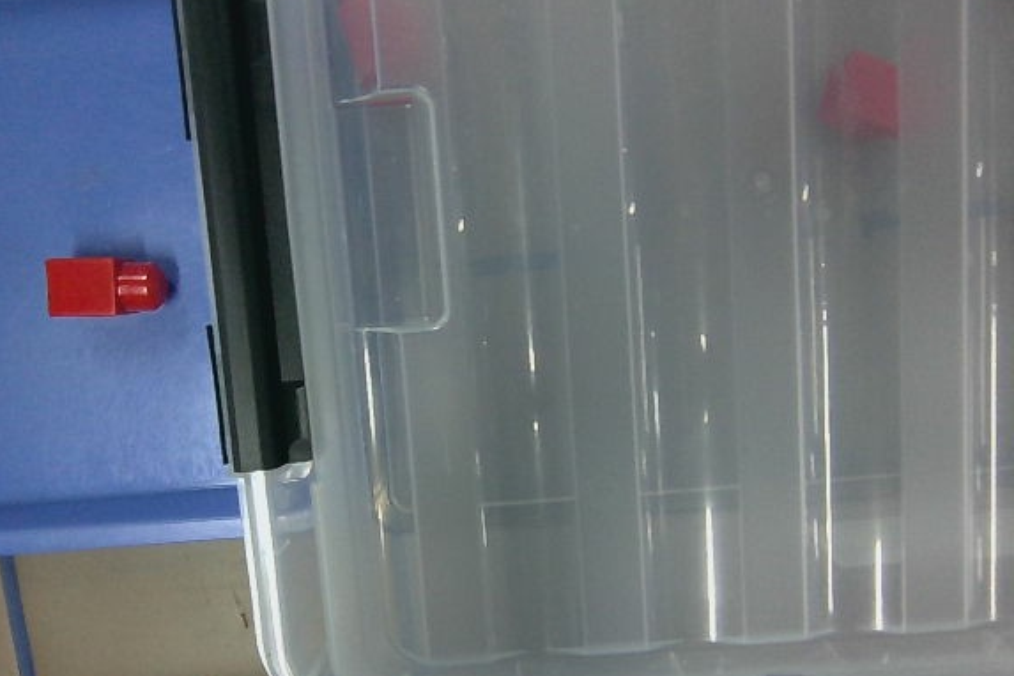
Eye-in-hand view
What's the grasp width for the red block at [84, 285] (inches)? 1.2 inches.
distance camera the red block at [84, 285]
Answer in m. 0.440 meters.
